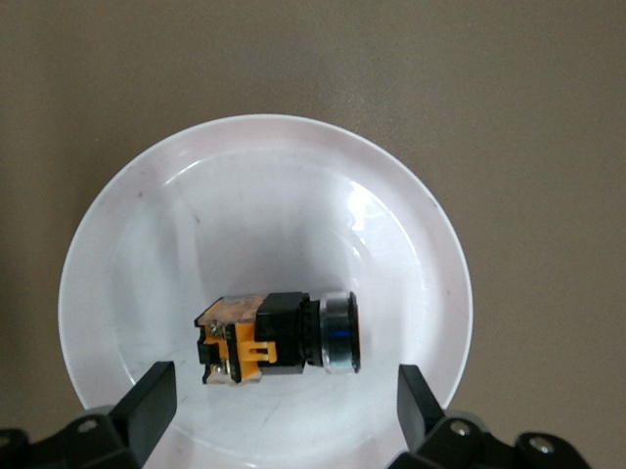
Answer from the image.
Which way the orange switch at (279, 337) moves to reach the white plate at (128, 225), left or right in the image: left.
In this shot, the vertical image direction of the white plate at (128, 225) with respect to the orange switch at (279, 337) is up.
